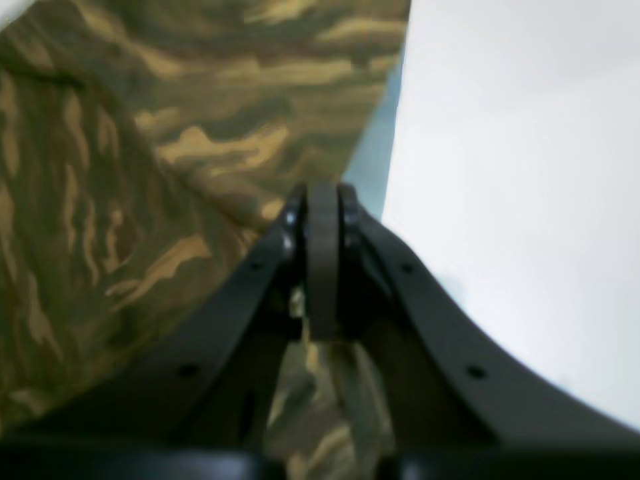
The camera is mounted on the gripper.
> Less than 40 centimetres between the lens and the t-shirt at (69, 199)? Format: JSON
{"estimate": true}
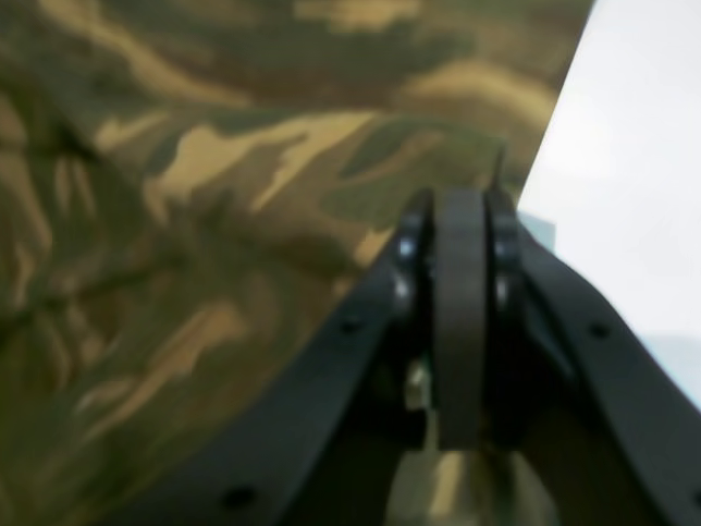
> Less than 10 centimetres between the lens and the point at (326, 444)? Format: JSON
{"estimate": true}
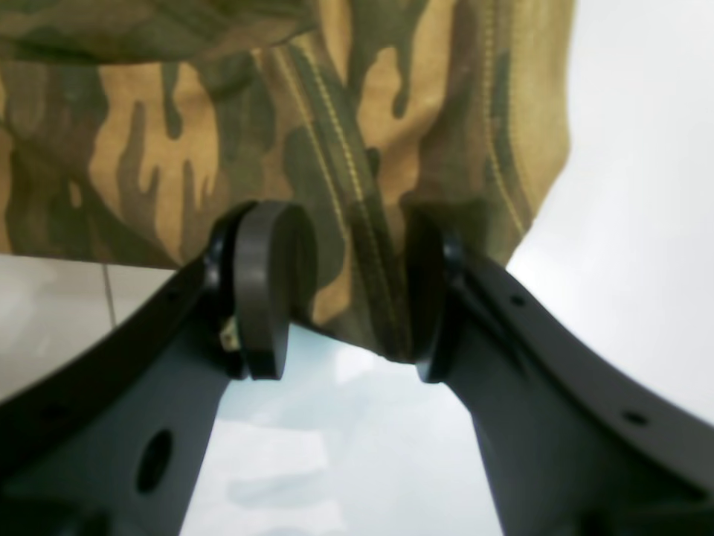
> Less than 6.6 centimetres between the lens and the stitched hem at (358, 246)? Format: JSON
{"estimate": false}
